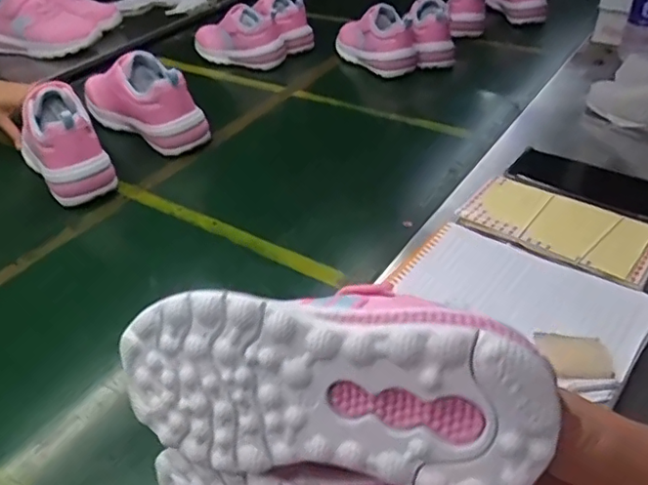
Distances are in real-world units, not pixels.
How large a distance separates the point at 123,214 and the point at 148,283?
0.458ft

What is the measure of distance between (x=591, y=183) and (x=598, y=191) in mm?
13

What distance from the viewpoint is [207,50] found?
1080mm

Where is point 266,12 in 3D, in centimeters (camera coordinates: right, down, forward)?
(-10.9, -43.2, 107.5)

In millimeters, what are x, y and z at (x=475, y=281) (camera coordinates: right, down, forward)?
(163, 43, 619)

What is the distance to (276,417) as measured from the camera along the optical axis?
0.789ft

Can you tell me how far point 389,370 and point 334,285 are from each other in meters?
0.394

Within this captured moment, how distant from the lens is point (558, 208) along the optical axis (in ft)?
2.174

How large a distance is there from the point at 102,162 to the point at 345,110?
390mm

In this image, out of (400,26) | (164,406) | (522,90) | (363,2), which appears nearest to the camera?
(164,406)

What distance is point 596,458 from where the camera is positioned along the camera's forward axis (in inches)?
11.01

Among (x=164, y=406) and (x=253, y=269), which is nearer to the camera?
(x=164, y=406)

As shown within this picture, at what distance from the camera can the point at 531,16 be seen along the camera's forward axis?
3.737 ft

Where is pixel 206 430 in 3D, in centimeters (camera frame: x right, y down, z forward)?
(-5.5, 8.8, 25.7)

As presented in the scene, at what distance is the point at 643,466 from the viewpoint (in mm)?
286

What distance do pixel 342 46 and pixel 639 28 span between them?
47.5 centimetres

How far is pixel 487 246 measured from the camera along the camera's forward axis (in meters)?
0.599

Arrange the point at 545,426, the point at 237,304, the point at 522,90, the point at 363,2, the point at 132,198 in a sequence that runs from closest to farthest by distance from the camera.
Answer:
1. the point at 545,426
2. the point at 237,304
3. the point at 132,198
4. the point at 522,90
5. the point at 363,2

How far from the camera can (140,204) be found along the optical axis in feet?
2.378

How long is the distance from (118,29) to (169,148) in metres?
0.449

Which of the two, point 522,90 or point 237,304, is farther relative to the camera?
point 522,90

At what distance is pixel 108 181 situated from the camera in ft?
2.476

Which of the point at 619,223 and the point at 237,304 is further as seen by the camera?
the point at 619,223
